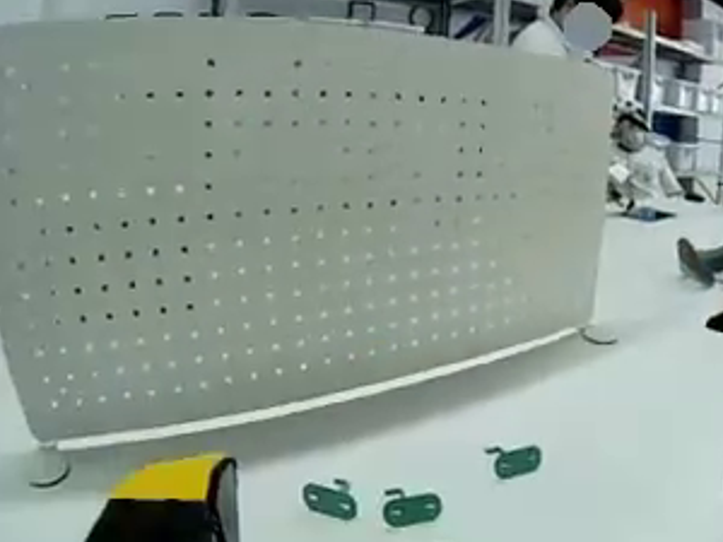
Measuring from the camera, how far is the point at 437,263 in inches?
21.14

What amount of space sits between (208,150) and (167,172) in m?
0.040

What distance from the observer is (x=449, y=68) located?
1.568ft

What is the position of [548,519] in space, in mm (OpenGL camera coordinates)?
(130, -194, -340)

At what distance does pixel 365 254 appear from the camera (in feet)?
1.640

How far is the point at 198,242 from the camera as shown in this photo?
0.430 m

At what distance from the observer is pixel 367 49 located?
1.441 ft

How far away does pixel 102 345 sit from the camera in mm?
416

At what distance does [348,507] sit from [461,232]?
0.310 m

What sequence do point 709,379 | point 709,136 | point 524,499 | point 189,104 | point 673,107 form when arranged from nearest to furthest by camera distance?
point 524,499 < point 189,104 < point 709,379 < point 673,107 < point 709,136

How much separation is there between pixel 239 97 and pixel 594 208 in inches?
18.42

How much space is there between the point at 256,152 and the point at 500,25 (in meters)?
2.544

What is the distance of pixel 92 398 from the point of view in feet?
1.385

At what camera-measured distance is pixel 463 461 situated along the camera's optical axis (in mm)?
422

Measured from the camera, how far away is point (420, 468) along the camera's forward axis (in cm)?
41.8

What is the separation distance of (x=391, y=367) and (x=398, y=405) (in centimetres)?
4.7

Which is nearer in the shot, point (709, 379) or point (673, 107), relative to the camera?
point (709, 379)

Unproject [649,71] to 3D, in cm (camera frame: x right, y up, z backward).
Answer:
(203.6, 145.4, -305.3)

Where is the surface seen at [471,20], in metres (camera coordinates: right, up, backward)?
(0.673, 1.676, -3.067)

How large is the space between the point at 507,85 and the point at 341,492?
43.4 centimetres

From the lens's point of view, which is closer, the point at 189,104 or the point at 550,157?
the point at 189,104

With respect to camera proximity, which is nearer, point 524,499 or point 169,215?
point 524,499

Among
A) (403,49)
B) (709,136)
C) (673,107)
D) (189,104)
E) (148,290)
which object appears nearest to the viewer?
(189,104)
